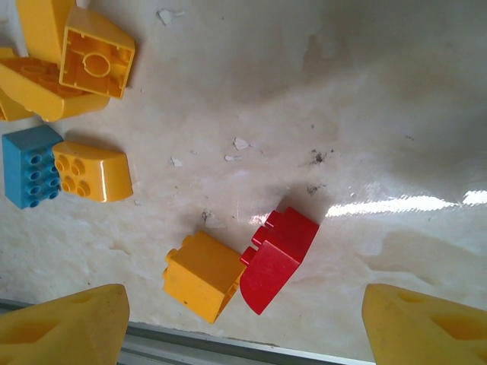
Operator: How should the small blue brick at (31, 175) be displaced, using the camera's left/right, up/down and forward/back directions, so that it sits where the red lego at (283, 241) is?
(A) left by 178 mm, up by 33 mm, back by 88 mm
(B) right by 178 mm, down by 33 mm, back by 88 mm
(C) left by 178 mm, down by 33 mm, back by 88 mm
(D) right by 178 mm, up by 33 mm, back by 88 mm
Robot: (B)
Operator: Against the small blue brick at (31, 175), is the yellow lego at (203, 271) down or up in the picture?
(A) up
(B) down
Robot: (B)
Operator: In the picture, would the small blue brick at (31, 175) be moved right or left to get to the yellow lego at (203, 271)?
(A) right
(B) left
Robot: (A)
Operator: Is the width of the red lego at (283, 241) under 46 mm?
(A) Yes
(B) No
Robot: (A)
